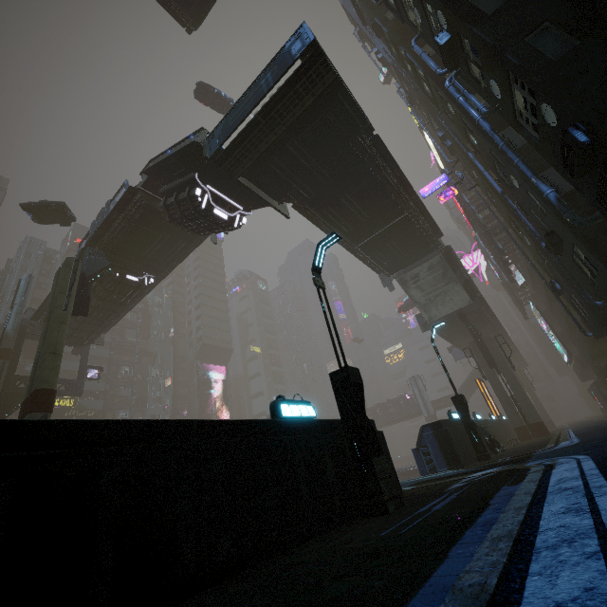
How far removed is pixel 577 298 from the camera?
15.3 m

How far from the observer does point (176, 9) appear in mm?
20078

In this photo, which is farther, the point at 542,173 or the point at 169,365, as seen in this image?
the point at 169,365

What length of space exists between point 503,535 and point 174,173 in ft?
59.2

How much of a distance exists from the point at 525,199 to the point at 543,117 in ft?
24.5

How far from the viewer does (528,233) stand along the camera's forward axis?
56.3ft

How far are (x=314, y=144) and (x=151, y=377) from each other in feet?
197

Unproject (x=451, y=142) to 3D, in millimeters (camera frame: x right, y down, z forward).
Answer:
(10851, -11752, 22188)

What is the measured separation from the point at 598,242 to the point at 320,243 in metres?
9.77

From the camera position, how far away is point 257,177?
49.4 feet

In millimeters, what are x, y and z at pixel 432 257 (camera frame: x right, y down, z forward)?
(10745, -3846, 25375)

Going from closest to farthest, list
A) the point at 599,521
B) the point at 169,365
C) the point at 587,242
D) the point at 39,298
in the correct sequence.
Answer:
the point at 599,521, the point at 587,242, the point at 39,298, the point at 169,365

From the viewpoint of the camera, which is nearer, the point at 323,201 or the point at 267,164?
the point at 267,164

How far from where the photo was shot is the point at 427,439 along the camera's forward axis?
1401 centimetres

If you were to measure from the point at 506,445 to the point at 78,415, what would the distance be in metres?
55.6

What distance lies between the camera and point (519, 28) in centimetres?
801

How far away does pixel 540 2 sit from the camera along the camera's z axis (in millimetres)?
7852

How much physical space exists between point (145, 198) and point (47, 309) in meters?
8.39

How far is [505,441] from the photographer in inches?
893

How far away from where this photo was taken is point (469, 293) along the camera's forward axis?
2652 centimetres

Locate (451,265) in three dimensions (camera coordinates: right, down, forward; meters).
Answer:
(12.39, -3.21, 25.33)

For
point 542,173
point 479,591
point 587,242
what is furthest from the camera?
point 542,173

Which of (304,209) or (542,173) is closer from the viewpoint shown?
(542,173)
